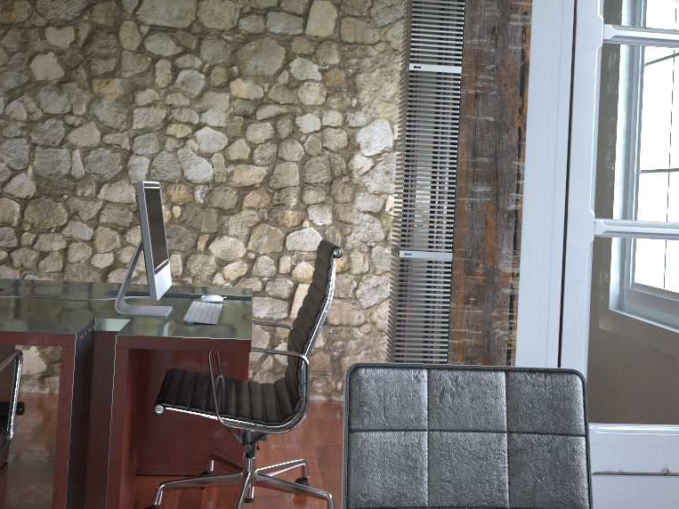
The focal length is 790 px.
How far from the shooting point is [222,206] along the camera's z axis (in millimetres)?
4575

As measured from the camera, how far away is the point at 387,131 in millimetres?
4637

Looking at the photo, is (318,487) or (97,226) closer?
(318,487)

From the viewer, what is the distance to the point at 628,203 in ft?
5.74

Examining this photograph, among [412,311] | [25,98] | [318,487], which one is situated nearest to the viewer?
[412,311]

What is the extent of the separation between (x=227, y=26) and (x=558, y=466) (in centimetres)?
368

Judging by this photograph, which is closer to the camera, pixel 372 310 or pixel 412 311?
pixel 412 311

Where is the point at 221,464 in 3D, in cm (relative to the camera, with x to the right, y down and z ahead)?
(-46, 82, 317)

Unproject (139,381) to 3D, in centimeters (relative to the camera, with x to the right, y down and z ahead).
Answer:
(-70, 44, 280)

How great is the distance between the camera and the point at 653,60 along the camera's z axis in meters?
1.73

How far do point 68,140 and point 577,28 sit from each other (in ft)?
11.3

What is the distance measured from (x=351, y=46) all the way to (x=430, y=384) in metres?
3.50

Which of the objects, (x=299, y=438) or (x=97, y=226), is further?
(x=97, y=226)

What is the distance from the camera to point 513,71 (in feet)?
5.50

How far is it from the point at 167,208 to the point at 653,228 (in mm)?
3262

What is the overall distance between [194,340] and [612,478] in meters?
1.30

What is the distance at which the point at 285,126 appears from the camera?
4569 mm

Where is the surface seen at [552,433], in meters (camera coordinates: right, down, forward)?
(0.37, 0.31, 1.40)

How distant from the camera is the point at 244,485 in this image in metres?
2.88

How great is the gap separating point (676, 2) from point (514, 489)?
1120mm

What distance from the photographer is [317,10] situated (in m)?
4.53

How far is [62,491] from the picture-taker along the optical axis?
2511mm

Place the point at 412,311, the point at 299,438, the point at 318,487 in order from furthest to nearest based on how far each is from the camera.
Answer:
the point at 299,438 → the point at 318,487 → the point at 412,311
